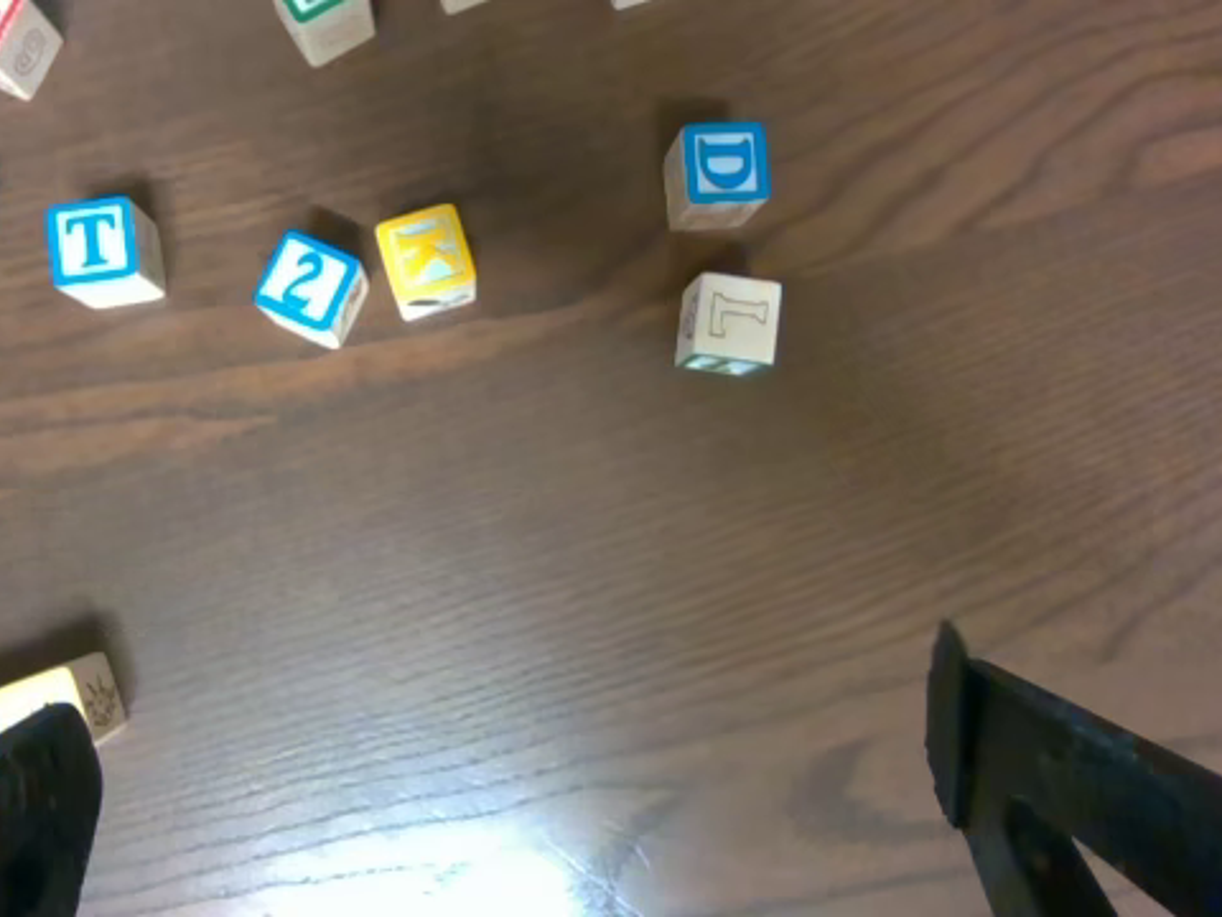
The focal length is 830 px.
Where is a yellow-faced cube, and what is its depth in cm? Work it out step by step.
Location: (418, 240)
Opposite edges: (387, 274), (470, 250)
Span in pixels = sqrt((470 - 387)^2 + (274 - 250)^2) = 86 px
Actual span ≈ 3.1 cm
Distance from the camera = focal length * actual span / span in pixels = 830 * 3.1 / 86 = 29.9 cm
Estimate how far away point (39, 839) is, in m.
0.083
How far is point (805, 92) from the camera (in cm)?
34.0
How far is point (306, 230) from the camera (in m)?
0.328
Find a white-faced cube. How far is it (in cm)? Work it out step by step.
Location: (311, 289)
Opposite edges: (268, 266), (357, 311)
Span in pixels = sqrt((357 - 268)^2 + (311 - 266)^2) = 100 px
Actual span ≈ 3.5 cm
Distance from the camera = focal length * actual span / span in pixels = 830 * 3.5 / 100 = 29.1 cm
